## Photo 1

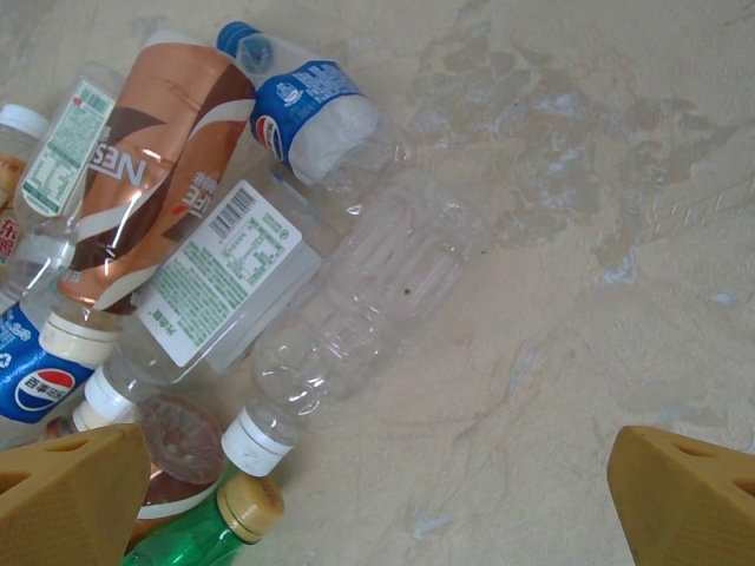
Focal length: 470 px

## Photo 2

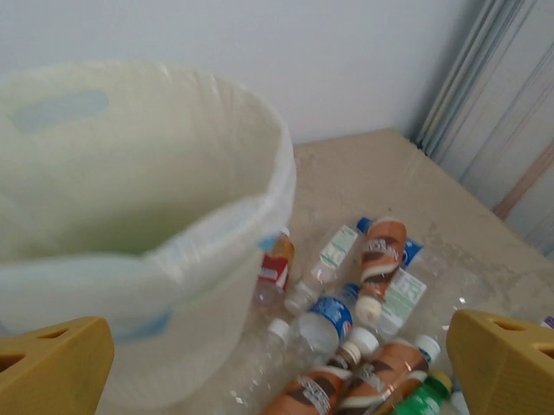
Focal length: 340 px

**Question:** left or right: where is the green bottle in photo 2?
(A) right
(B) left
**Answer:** A

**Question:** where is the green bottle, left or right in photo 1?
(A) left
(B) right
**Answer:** A

